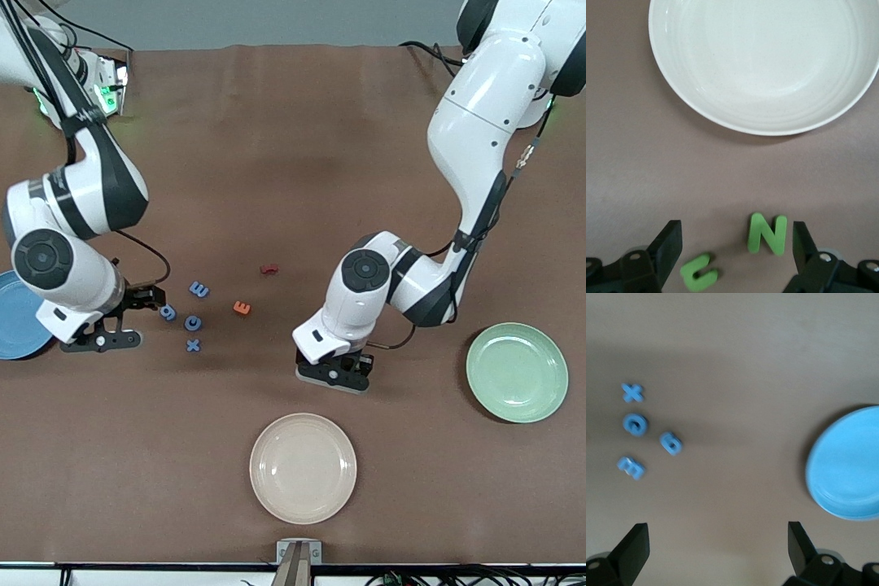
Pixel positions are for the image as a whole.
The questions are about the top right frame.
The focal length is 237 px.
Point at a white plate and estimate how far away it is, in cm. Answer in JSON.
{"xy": [707, 116], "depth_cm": 18.1}
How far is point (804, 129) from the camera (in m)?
0.185
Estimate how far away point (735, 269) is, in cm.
19.2
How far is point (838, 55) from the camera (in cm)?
21.5
